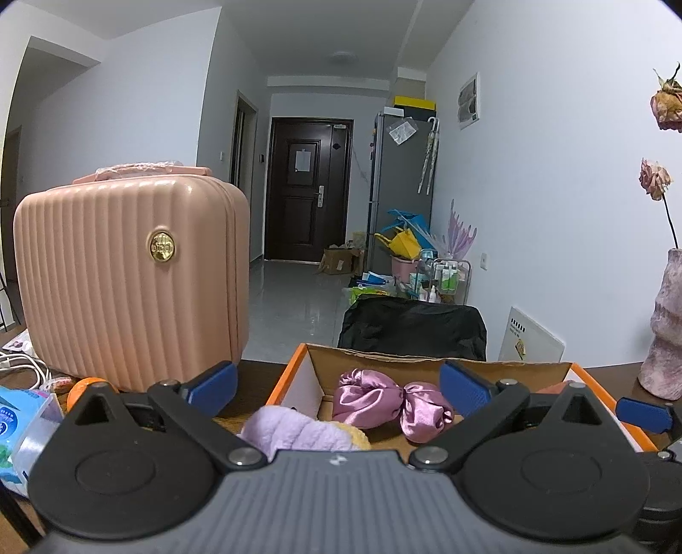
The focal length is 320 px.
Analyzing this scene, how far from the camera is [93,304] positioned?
256 mm

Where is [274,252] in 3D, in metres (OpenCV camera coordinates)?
(-0.973, -0.493, 4.720)

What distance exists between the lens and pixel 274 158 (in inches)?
170.89

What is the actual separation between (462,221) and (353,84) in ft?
9.87

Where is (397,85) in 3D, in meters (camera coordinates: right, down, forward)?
(0.670, -2.313, 3.120)

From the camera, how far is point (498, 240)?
1505 millimetres

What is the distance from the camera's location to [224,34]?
2096 millimetres

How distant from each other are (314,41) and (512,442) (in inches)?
149.22

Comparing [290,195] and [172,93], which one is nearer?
[172,93]

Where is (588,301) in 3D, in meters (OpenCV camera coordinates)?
(0.808, 0.053, 0.802)

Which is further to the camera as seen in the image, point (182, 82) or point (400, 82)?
point (400, 82)

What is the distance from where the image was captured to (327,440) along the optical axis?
135 mm

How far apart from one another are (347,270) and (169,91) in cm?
298.2

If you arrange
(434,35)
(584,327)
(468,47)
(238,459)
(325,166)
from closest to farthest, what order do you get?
(238,459) → (584,327) → (468,47) → (434,35) → (325,166)

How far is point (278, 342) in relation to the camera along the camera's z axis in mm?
2217

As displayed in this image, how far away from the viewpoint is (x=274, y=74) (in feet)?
12.15

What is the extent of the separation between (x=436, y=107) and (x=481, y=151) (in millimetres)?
1259

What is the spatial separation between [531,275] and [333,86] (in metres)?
3.92

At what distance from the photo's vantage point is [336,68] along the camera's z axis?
347.1cm

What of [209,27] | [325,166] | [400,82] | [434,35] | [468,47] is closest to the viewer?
[468,47]

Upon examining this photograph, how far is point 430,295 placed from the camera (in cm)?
188.3

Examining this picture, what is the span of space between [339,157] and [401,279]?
2575mm

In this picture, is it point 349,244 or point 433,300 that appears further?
point 349,244
